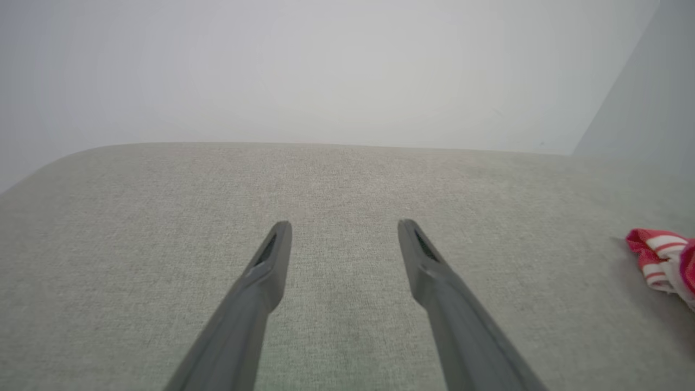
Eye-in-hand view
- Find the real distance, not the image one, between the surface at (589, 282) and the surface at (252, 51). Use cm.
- 52.1 cm.
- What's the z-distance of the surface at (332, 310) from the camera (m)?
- 0.173 m.
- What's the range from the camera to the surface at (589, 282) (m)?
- 0.204 m.
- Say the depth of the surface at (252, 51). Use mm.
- 451 mm.
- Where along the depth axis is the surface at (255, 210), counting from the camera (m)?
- 0.250 m.
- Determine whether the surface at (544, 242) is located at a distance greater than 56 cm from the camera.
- No.
